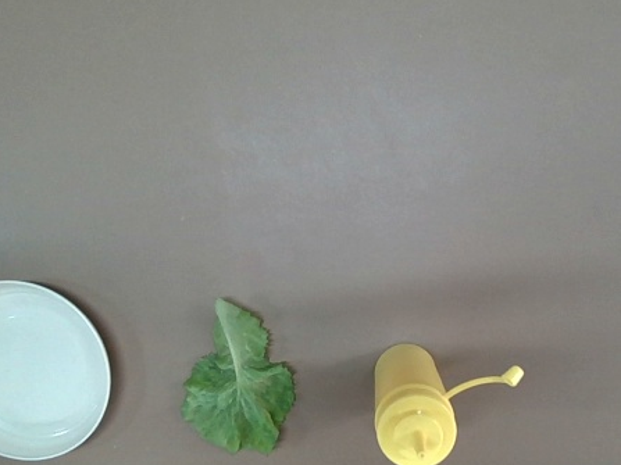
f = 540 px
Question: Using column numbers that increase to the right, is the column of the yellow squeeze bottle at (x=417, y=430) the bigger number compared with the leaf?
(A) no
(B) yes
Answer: B

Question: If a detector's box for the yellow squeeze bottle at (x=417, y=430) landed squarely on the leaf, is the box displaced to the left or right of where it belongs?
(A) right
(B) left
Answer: B

